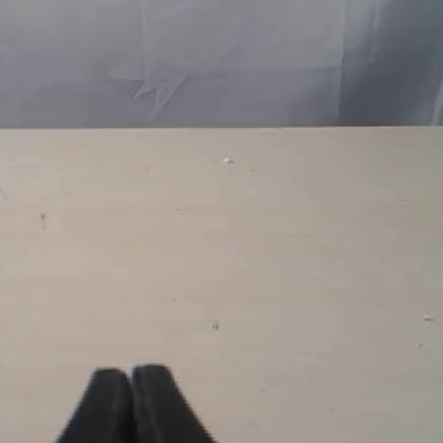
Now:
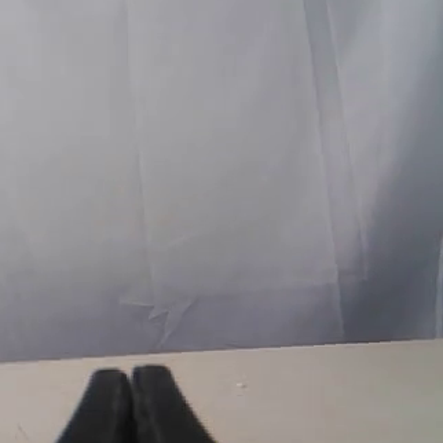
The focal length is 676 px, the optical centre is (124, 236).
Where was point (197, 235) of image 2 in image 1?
[197, 4]
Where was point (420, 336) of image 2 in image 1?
[416, 126]
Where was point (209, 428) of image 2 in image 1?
[195, 201]
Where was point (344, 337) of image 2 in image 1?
[338, 124]
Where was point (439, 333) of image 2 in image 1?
[436, 118]
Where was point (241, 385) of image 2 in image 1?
[230, 163]
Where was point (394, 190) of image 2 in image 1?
out of view
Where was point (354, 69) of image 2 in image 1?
out of view
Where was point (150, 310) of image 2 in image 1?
[141, 86]
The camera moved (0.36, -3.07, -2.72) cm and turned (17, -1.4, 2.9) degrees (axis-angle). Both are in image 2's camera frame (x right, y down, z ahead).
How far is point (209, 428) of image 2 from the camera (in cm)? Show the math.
Same point in image 1: (195, 201)
Lens distortion: small
Corrected for the turn = (195, 201) rotated by (-17, 1.4, -2.9) degrees = (217, 401)
Disparity in y = 401 - 428 = -27 px
Pixels from centre = 401 - 236 = 165 px
Depth = (focal length * move down - pixels from centre * move ahead) / disparity = (676 * (-3.07) - 165 * (-2.72)) / (-27) = (-2075.32 - (-448.8)) / (-27) = -1626.52 / (-27) = 60.2 cm
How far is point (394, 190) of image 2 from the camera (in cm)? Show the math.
Same point in image 1: out of view, so can't triangulate
Estimated depth: about 82.1 cm
